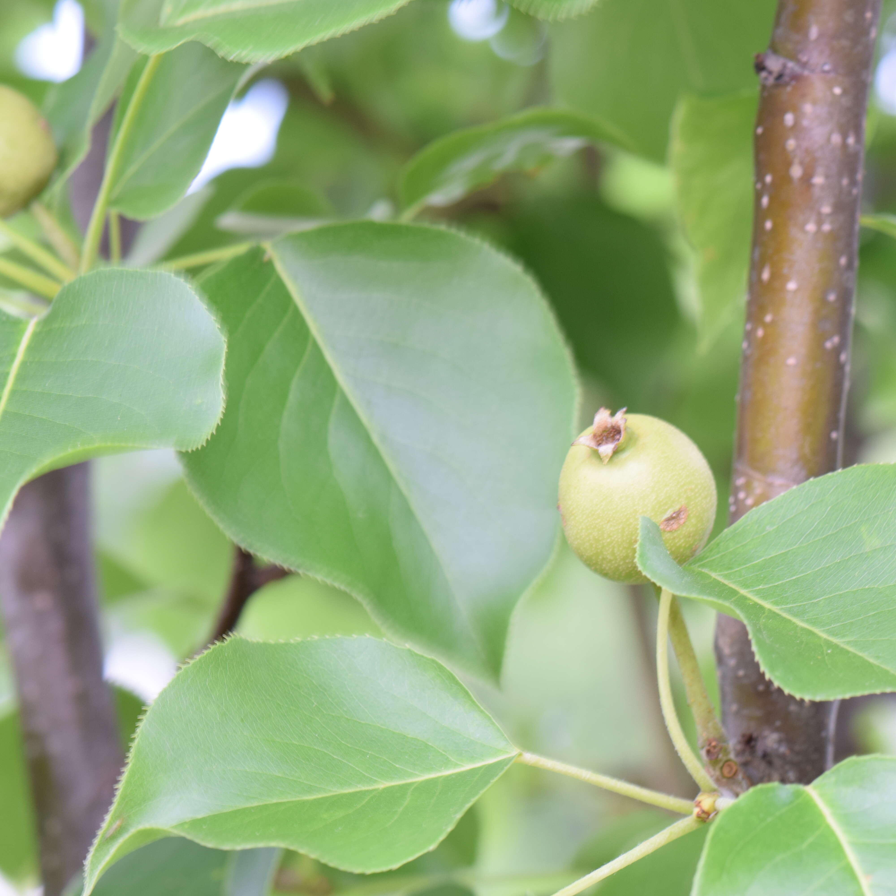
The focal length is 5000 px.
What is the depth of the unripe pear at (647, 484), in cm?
86.7
